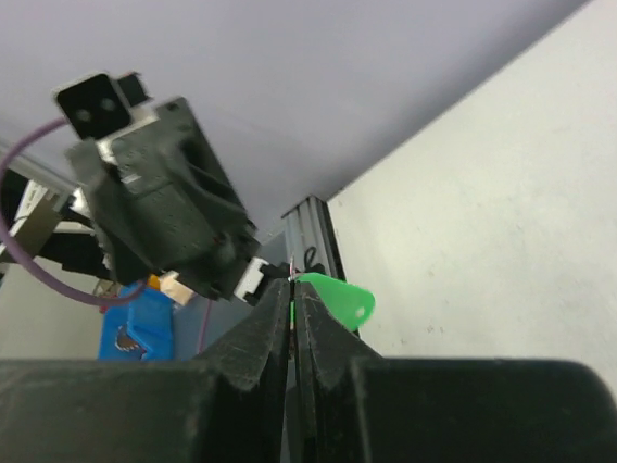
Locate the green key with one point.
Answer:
(341, 300)

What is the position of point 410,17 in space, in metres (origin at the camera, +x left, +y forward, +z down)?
(-0.163, 0.688, -0.343)

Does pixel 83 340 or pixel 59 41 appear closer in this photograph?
pixel 59 41

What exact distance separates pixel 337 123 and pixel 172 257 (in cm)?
61.0

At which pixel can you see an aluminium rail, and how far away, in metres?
[309,232], 0.858 metres

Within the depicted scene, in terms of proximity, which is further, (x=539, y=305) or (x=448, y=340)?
(x=448, y=340)

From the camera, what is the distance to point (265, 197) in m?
0.904

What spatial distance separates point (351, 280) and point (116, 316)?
0.687 metres

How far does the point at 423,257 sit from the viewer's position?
2.095 ft

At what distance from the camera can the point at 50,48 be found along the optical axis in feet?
2.116

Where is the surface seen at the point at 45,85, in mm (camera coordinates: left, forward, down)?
(428, 682, -237)

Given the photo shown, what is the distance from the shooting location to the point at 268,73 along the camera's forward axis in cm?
72.1

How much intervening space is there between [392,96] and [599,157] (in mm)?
357

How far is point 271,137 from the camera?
0.806 m

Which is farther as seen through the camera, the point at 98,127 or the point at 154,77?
the point at 154,77

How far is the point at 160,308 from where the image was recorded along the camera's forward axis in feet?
3.442

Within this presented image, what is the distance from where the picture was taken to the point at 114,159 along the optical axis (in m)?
0.267

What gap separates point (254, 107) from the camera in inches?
29.90

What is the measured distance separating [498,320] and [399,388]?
21.17 inches
